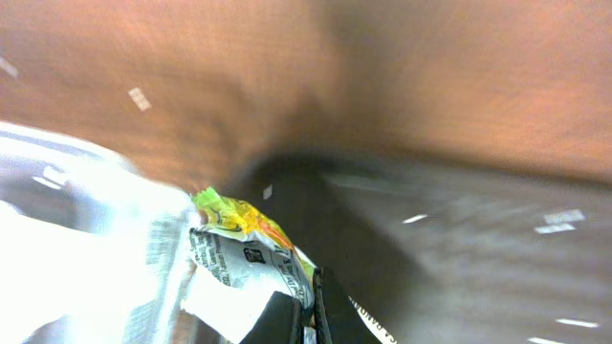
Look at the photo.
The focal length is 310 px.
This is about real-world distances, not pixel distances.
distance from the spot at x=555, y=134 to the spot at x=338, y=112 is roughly 14.7 centimeters
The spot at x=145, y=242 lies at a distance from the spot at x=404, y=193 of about 16.0 centimeters.
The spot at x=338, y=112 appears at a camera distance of 20.2 centimeters.
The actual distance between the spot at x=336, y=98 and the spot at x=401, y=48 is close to 5.8 centimeters.
